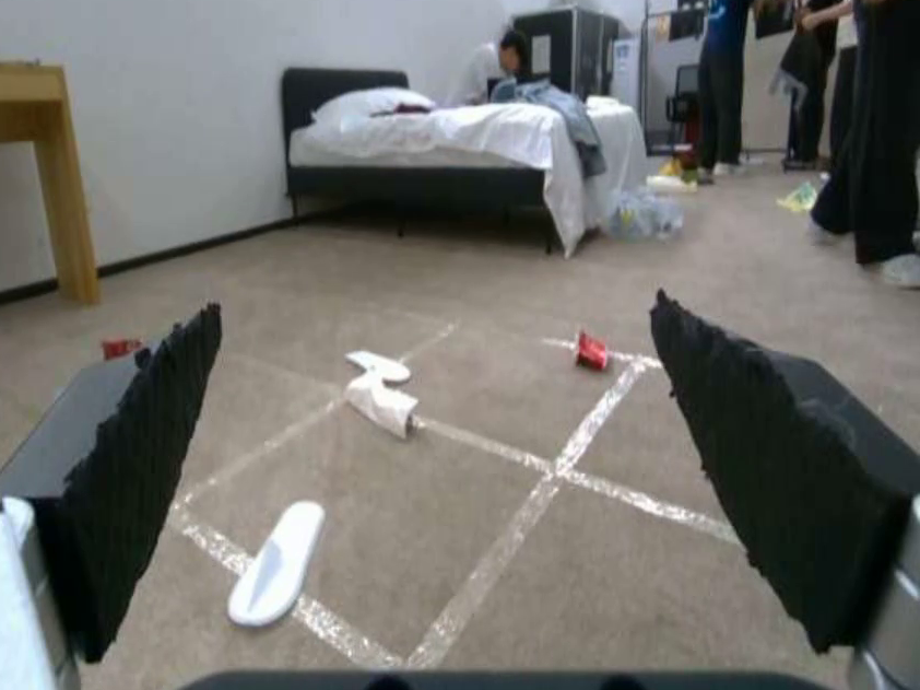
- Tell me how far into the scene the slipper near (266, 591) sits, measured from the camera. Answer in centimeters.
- ~86.1 cm.
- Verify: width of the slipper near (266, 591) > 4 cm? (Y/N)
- Y.
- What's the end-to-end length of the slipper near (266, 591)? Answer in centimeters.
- ~25.2 cm.
